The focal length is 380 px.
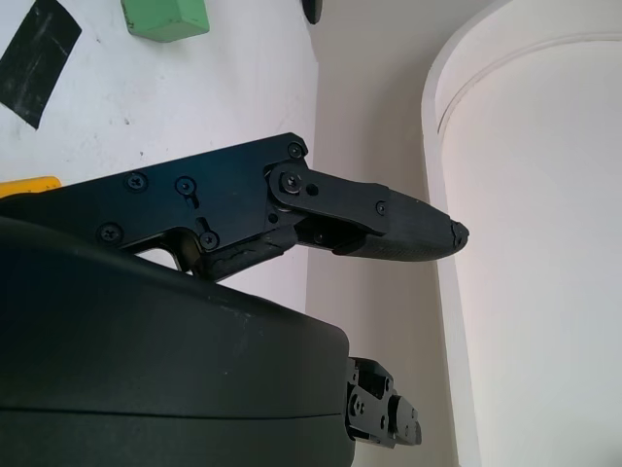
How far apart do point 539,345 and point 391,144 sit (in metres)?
0.555

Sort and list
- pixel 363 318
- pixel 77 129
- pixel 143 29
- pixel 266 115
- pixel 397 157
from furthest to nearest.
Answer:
1. pixel 397 157
2. pixel 363 318
3. pixel 266 115
4. pixel 143 29
5. pixel 77 129

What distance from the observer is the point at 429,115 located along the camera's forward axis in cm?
93.7

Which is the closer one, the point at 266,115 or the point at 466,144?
the point at 266,115

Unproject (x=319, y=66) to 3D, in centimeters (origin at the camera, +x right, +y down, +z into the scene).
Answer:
(0.0, -46.6, 105.5)

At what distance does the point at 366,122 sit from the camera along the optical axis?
993 mm

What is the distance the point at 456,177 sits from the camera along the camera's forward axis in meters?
0.952

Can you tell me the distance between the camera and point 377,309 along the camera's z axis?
0.754 meters

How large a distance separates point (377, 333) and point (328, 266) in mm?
172

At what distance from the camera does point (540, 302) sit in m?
0.709

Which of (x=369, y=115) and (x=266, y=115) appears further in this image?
(x=369, y=115)

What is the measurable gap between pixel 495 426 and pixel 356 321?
295 mm

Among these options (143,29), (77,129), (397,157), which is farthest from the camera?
(397,157)

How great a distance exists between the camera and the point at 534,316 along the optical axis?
0.701 meters

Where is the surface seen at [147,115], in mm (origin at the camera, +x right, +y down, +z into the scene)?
(-141, -98, 311)

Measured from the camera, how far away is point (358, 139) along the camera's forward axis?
0.973 metres

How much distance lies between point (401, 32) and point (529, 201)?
643mm

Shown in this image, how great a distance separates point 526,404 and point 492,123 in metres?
0.659

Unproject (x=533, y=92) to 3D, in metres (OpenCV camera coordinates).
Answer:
(0.529, -0.351, 0.937)

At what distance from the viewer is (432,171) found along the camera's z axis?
2.862 ft

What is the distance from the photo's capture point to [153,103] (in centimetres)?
32.0

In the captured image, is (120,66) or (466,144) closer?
(120,66)

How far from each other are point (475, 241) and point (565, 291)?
19.5 cm
